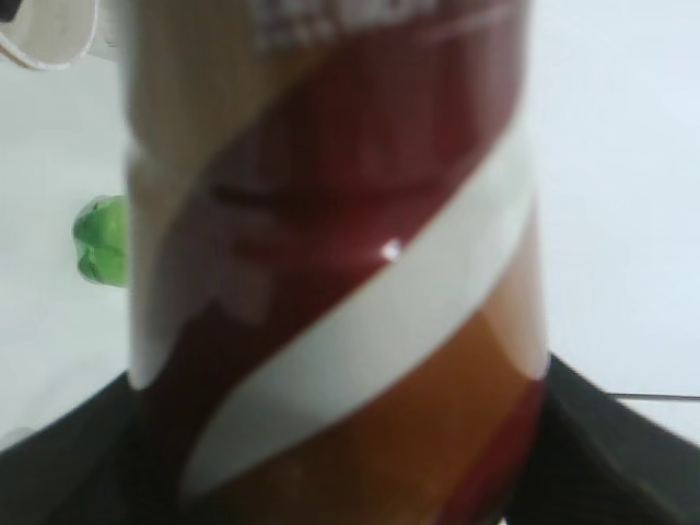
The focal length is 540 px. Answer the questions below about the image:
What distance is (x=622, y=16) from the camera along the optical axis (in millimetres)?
479

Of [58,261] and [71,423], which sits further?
[58,261]

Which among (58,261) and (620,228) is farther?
(620,228)

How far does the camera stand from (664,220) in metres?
0.518

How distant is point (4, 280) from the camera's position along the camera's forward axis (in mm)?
300

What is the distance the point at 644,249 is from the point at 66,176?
49.8 cm

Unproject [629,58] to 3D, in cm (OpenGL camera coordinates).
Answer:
(24.5, 16.3, -47.9)

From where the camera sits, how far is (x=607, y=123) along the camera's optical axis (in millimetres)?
486

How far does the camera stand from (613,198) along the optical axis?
503 mm

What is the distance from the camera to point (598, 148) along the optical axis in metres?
0.491

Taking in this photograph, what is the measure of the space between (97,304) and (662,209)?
0.495 m

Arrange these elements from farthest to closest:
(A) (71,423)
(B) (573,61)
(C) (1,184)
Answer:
(B) (573,61)
(C) (1,184)
(A) (71,423)

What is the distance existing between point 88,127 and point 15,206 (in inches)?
3.26

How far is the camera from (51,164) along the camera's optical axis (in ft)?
1.101

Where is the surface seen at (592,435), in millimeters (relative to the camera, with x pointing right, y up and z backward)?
(33, -27, -74)

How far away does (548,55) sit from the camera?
0.471 meters

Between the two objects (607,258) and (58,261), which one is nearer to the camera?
(58,261)

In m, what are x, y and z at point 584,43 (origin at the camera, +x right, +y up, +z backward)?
(0.204, 0.175, -0.475)

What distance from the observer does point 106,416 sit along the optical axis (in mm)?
82

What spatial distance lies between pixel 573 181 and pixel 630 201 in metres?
0.059

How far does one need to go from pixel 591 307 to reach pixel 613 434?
0.500 m

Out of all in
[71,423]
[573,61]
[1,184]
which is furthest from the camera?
[573,61]

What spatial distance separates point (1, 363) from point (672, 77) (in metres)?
0.554
